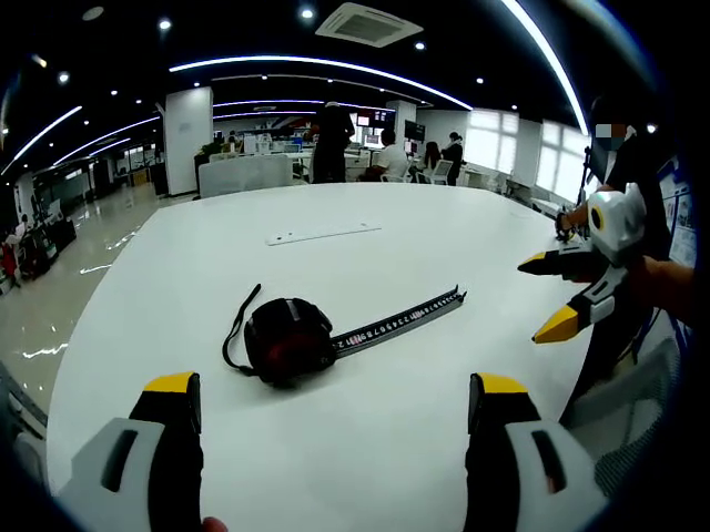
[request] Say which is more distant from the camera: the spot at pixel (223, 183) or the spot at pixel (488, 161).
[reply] spot at pixel (488, 161)
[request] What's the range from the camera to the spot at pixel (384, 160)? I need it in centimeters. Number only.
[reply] 313.3
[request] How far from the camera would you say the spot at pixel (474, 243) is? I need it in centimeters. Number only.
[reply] 58.2
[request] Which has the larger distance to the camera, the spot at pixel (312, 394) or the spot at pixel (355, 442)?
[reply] spot at pixel (312, 394)
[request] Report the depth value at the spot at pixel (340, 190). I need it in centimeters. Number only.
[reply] 98.3
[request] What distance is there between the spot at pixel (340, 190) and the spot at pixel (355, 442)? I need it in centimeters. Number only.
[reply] 95.9
